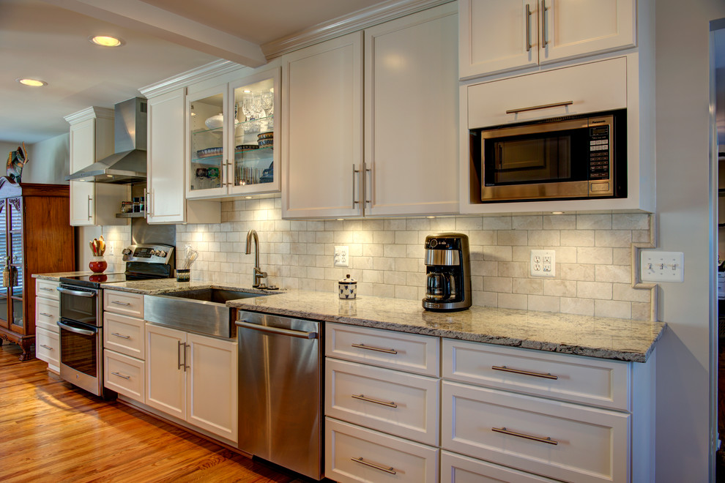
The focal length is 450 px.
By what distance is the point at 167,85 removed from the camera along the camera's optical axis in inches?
131

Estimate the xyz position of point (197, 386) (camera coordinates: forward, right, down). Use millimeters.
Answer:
(2598, -960, 845)

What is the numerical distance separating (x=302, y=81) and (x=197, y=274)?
1895 millimetres

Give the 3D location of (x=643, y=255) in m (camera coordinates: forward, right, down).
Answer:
(1.82, 1.15, 0.06)

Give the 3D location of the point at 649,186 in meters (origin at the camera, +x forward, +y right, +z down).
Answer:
(1.70, 1.09, -0.21)

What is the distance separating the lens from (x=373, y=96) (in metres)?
2.26

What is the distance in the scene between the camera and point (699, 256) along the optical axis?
5.65ft

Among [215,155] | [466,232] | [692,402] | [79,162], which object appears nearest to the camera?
[692,402]

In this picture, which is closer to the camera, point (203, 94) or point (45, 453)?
point (45, 453)

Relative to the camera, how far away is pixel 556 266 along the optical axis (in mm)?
2012

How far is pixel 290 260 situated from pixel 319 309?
0.98 m

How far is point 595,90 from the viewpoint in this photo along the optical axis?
5.25ft

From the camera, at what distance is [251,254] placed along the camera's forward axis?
3.26m

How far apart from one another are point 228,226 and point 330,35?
1658mm

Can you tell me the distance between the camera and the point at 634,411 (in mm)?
1358

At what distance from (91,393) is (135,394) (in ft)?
2.43

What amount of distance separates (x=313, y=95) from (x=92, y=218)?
2.97 m

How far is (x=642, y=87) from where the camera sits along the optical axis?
1589mm

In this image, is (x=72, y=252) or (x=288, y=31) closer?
(x=288, y=31)

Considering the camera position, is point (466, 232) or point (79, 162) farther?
point (79, 162)

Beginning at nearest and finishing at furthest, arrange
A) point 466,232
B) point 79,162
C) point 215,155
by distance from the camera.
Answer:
point 466,232
point 215,155
point 79,162

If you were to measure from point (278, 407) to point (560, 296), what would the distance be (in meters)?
1.41

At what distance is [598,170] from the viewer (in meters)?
1.60
